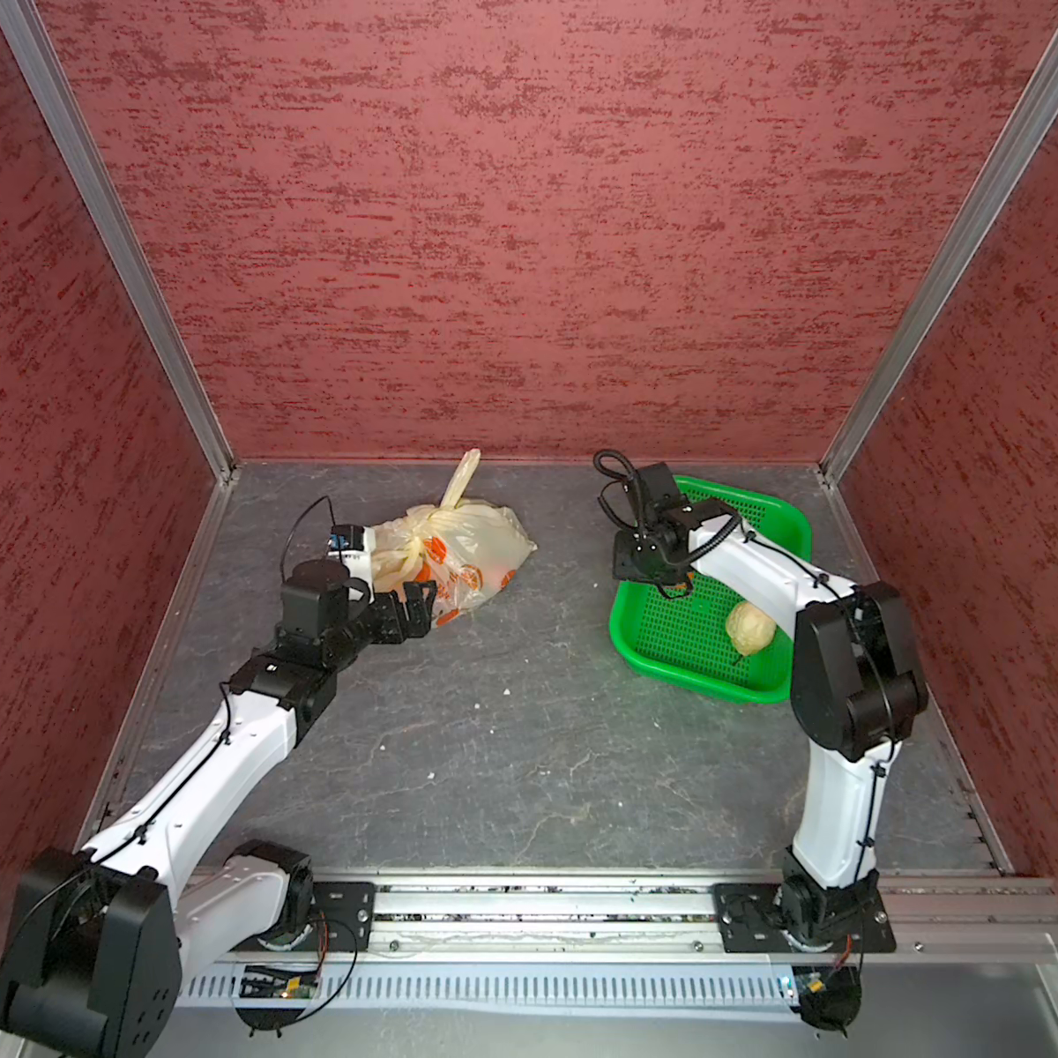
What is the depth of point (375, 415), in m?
1.181
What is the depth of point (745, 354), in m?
1.083
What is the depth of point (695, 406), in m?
1.171
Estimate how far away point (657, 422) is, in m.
1.192
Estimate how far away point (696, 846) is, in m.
0.811
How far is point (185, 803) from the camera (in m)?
0.469
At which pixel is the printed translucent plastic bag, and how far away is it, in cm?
(469, 550), 97.9 cm
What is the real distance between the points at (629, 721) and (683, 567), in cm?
23.4
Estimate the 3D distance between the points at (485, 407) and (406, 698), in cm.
53.5
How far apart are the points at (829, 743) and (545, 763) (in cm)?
41.6
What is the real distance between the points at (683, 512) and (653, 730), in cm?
35.6
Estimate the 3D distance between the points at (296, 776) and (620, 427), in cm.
80.0
